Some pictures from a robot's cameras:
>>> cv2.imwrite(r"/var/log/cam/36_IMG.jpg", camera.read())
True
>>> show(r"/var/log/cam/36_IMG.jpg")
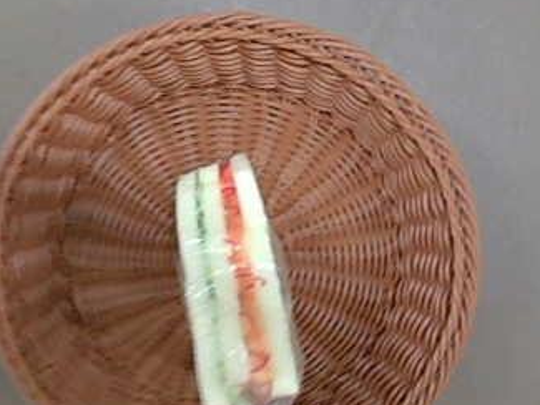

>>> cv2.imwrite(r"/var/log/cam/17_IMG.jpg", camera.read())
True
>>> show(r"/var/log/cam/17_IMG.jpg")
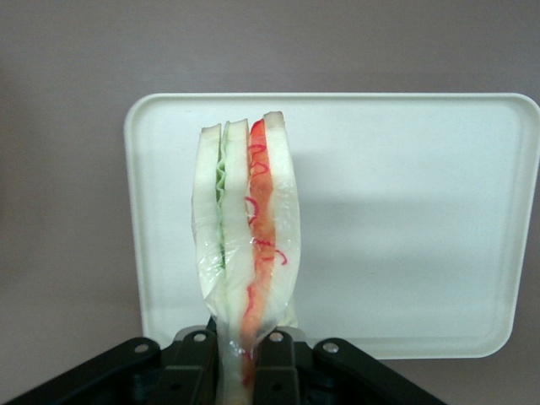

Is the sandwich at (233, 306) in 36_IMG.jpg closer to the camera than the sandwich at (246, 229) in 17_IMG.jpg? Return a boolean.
False

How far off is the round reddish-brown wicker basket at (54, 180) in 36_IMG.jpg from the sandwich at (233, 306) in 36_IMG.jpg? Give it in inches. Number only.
5.8

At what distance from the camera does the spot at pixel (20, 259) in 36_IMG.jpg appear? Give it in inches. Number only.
15.2

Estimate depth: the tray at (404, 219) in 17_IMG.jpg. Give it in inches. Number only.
12.6

